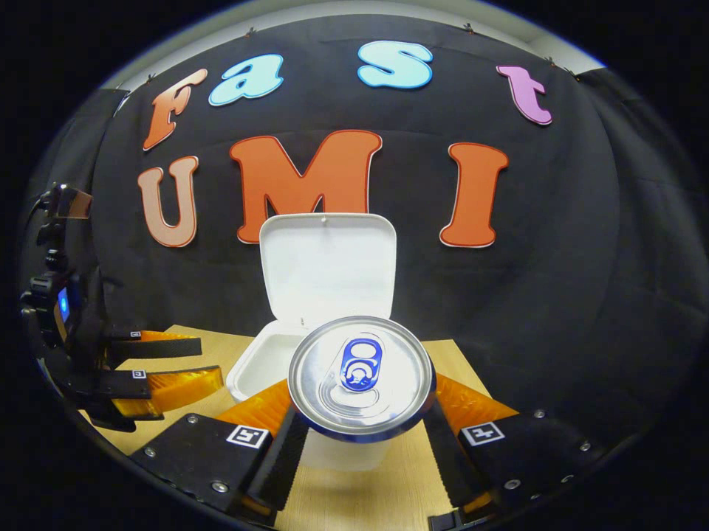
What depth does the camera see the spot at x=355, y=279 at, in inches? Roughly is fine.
13 in
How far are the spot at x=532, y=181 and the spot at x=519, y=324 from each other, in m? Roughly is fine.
0.46 m
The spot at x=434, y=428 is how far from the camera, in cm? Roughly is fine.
8 cm
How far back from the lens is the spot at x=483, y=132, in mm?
394 mm
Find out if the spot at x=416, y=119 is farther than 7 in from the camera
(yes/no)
yes
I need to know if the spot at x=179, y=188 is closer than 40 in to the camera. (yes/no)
yes
